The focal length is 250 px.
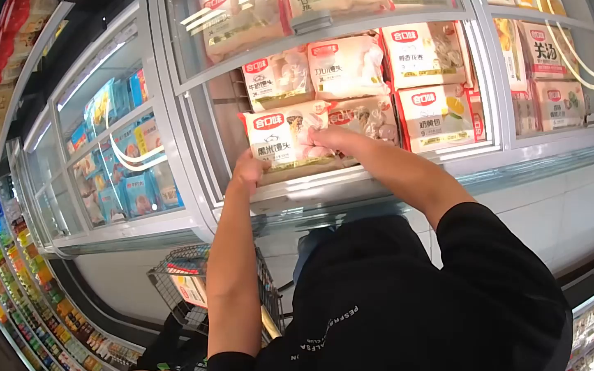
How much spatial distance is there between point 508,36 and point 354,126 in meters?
0.591

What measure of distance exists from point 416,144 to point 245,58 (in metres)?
0.529

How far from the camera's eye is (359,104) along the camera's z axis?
705mm

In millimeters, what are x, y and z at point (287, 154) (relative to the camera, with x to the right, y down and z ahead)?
(-23, -76, 611)

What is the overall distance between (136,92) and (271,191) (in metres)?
0.840

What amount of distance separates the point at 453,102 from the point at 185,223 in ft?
2.793

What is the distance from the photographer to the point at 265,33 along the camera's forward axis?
21.15 inches

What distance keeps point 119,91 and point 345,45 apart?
0.934 m

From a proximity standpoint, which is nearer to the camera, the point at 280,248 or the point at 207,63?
the point at 207,63

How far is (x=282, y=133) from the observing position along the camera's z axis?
0.616 m

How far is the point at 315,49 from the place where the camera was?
668 millimetres

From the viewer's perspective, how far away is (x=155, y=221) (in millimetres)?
671

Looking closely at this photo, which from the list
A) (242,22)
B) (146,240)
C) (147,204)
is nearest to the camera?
(242,22)

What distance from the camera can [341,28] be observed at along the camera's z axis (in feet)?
1.353

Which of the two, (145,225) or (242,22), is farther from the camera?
(145,225)

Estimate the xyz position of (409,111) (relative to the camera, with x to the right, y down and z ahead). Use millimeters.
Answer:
(325, -220, 666)

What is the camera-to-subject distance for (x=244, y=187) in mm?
502

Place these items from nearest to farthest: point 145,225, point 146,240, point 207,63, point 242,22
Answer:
1. point 242,22
2. point 207,63
3. point 145,225
4. point 146,240

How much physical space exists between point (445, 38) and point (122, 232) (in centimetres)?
124.3

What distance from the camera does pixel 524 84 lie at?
48.1 centimetres

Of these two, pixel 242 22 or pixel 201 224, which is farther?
pixel 201 224

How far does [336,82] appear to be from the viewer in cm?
67.6

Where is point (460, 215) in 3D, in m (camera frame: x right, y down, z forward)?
(0.216, 0.039, 0.282)
